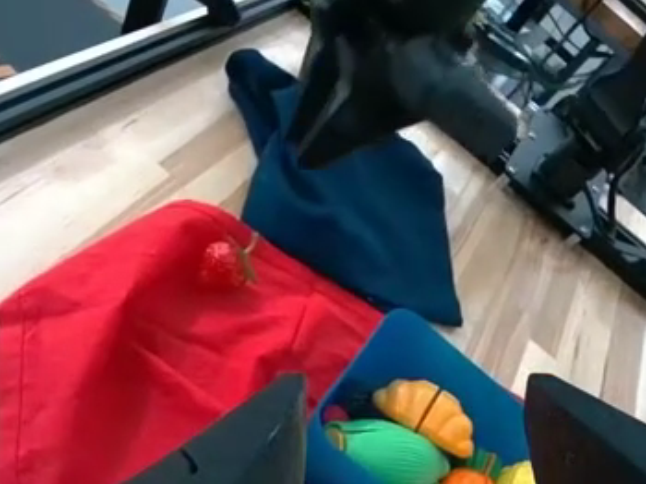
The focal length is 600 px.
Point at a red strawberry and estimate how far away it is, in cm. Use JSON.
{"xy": [227, 270], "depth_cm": 40.6}
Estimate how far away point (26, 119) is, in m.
0.413
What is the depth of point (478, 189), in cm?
67.3
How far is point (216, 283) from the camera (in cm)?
40.7
